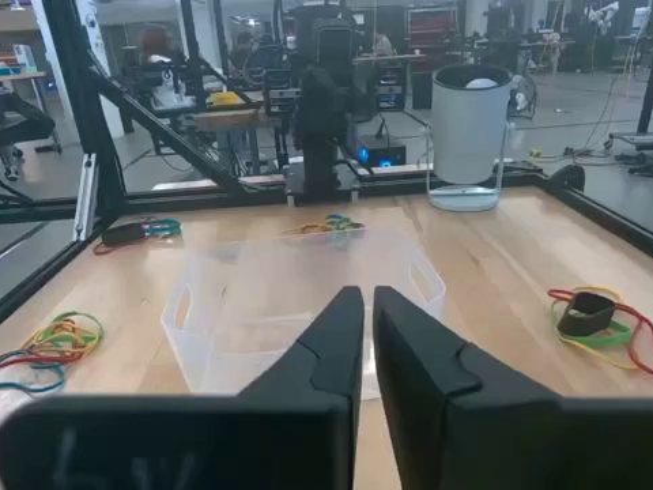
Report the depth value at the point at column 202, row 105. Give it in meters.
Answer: About 1.98 m.
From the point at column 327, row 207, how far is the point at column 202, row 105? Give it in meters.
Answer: approx 1.49 m
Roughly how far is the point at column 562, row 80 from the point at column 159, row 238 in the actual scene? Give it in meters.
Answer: Around 4.41 m.
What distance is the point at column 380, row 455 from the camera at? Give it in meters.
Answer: Roughly 0.28 m.
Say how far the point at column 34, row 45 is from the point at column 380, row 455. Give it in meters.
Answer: Roughly 4.98 m in a straight line.
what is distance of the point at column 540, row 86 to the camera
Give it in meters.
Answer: The depth is 4.04 m.
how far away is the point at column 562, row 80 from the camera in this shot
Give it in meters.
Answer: 4.02 m, roughly.
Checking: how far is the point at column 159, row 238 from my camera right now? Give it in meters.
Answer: About 0.64 m from the camera.
